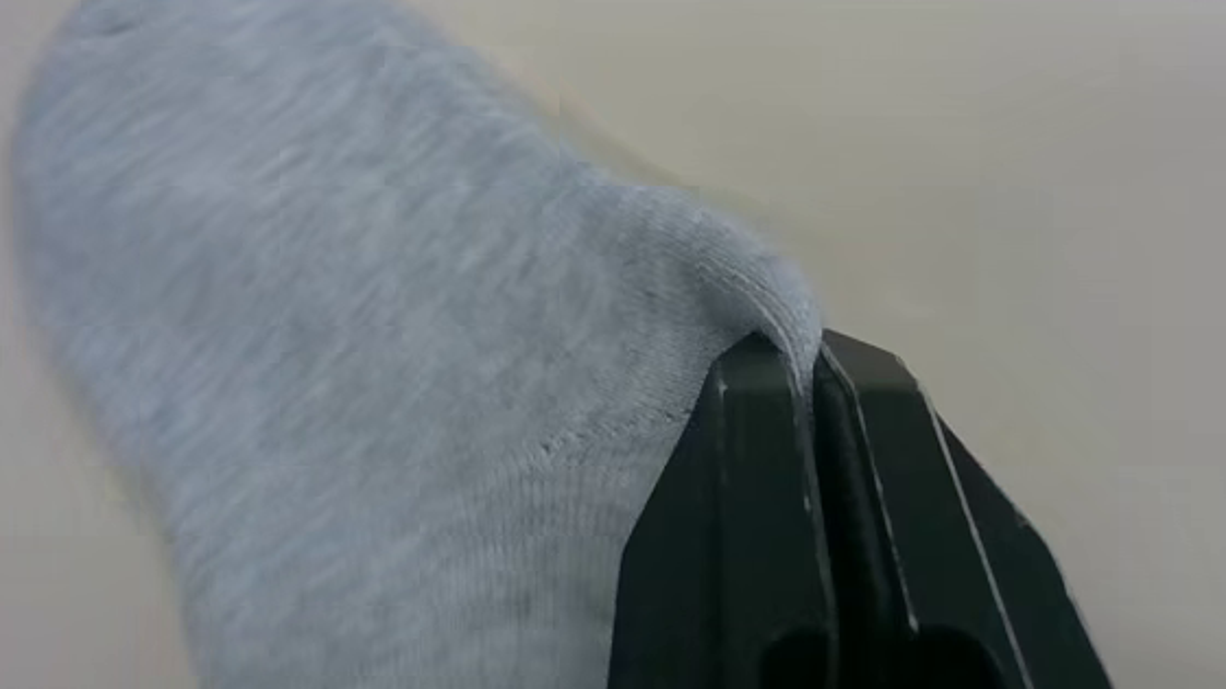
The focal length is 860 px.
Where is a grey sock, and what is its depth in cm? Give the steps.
Position in the image: (390, 351)
Edge pixels: (197, 670), (493, 80)
Size in pixels = √((493 − 197)² + (670 − 80)²) = 660 px
Physical size ≈ 8.0 cm
Depth = focal length × physical size ÷ size in pixels = 860 × 8.0 ÷ 660 = 10.4 cm
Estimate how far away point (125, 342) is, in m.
0.117
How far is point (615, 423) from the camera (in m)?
0.092
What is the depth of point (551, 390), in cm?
9.6
